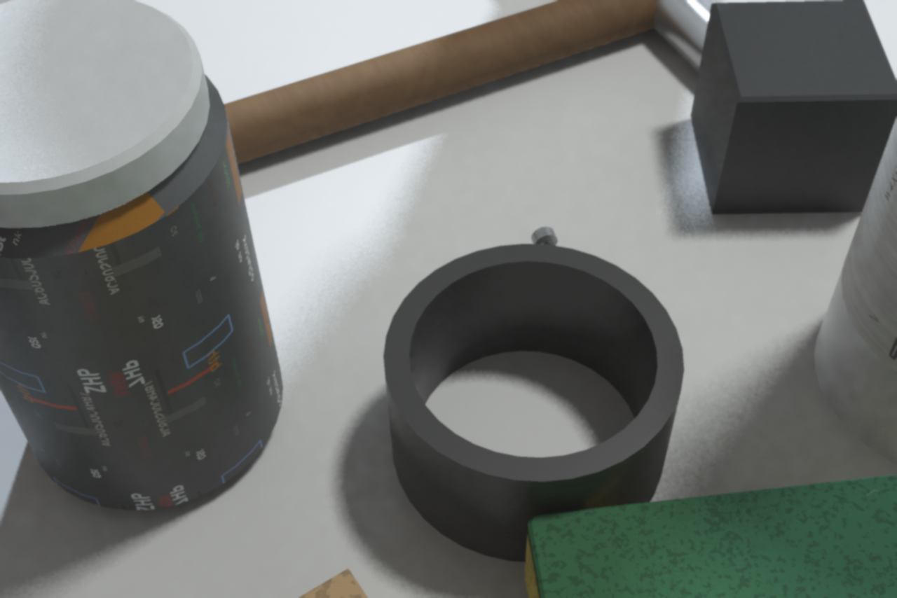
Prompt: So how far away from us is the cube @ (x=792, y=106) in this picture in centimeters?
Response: 41.4 cm

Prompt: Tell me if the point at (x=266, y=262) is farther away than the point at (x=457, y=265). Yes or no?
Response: Yes

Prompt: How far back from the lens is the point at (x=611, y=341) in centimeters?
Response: 38.9 cm

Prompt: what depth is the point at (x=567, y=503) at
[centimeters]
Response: 33.4 cm

